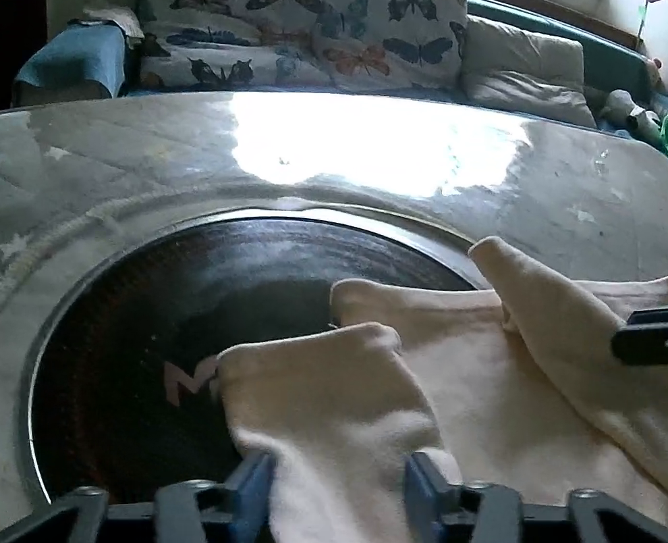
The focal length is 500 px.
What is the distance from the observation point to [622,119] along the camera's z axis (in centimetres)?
187.5

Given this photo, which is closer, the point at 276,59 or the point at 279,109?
the point at 279,109

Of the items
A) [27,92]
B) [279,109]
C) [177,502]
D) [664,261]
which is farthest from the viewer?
[27,92]

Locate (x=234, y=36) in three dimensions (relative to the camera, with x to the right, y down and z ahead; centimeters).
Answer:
(-31.6, -76.8, 147.6)

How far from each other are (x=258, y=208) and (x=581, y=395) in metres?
0.206

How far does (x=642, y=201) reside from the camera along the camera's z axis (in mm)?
433

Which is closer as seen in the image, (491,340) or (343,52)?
(491,340)

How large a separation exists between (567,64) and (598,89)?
289mm

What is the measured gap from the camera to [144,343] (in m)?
0.204

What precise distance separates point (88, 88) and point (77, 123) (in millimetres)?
750

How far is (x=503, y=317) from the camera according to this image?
247 mm

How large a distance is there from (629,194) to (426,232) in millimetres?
276

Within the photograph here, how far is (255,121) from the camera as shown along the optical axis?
40.2 cm

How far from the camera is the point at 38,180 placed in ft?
0.969

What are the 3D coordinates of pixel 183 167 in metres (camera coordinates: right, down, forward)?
(-0.102, -0.072, 0.327)

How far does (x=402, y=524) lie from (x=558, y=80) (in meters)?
2.080

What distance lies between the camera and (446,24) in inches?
65.14

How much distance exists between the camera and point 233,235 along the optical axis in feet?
0.897

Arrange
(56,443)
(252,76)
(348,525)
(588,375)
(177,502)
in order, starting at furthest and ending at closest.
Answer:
(252,76) → (588,375) → (56,443) → (348,525) → (177,502)

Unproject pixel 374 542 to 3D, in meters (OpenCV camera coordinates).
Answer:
(0.012, 0.078, 0.130)

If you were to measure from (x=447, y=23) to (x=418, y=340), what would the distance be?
1758 millimetres

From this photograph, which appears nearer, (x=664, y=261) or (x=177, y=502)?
(x=177, y=502)

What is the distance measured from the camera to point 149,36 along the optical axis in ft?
4.587
